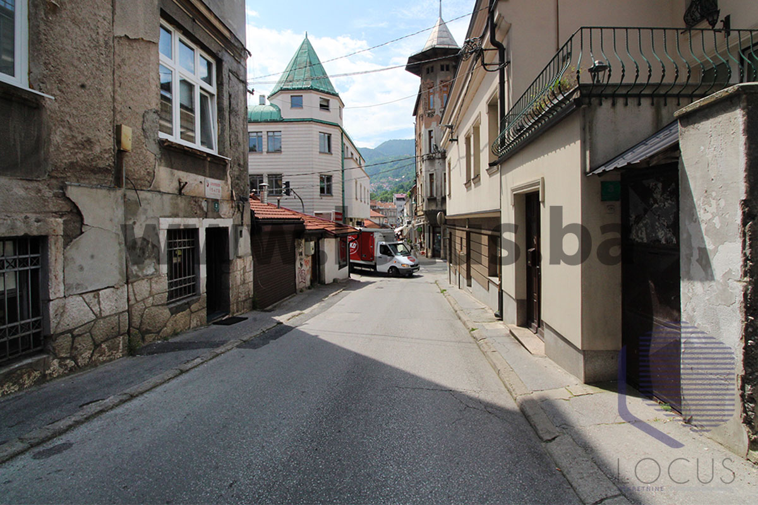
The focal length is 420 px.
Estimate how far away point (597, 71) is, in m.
4.770
